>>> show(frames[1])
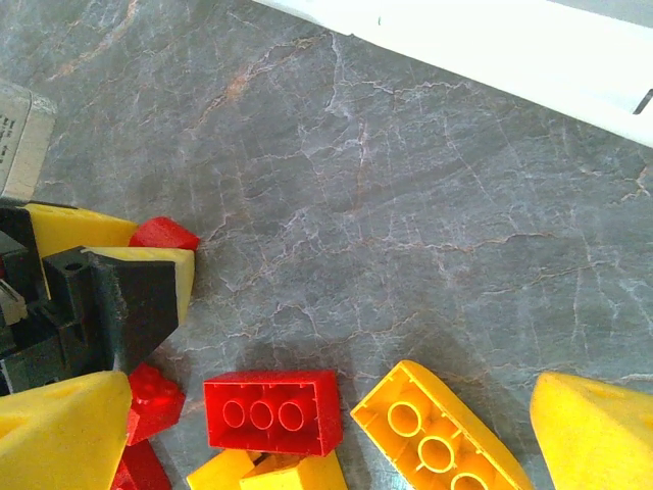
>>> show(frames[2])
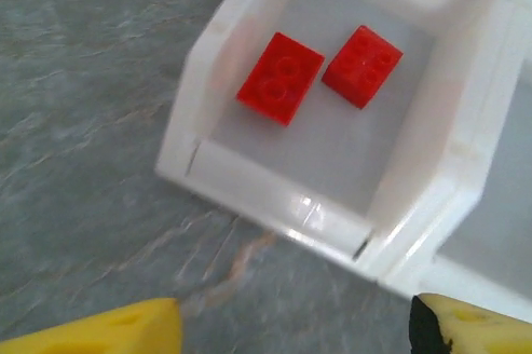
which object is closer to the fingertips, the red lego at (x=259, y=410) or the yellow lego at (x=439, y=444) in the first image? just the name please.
yellow lego
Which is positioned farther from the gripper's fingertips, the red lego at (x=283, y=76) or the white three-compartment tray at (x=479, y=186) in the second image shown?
red lego
